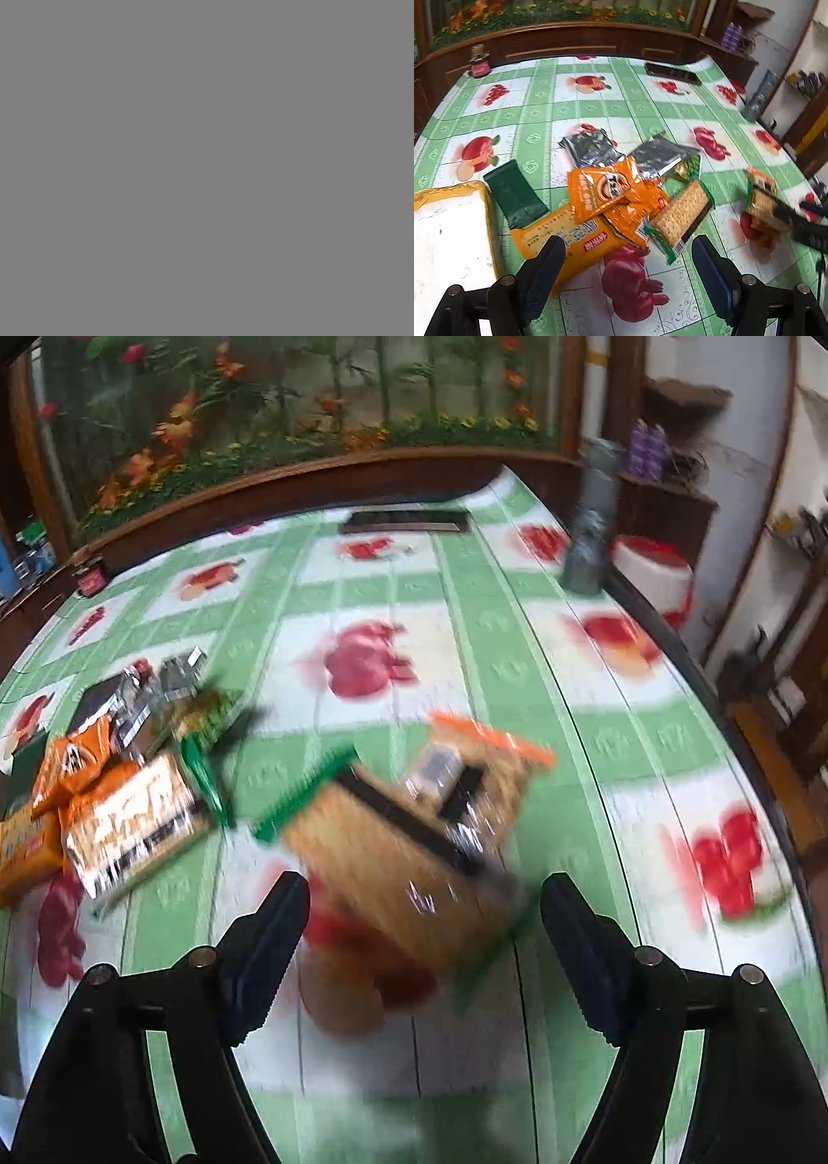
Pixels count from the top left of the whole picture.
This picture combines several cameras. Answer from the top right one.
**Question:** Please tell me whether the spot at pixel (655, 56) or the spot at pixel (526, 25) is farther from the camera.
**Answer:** the spot at pixel (655, 56)

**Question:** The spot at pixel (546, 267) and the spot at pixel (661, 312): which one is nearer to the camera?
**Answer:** the spot at pixel (546, 267)

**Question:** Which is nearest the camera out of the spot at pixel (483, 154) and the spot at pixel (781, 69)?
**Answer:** the spot at pixel (483, 154)

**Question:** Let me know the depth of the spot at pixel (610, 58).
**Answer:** approximately 54.3 cm

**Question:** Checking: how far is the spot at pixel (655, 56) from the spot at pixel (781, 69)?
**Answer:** approximately 100.1 cm

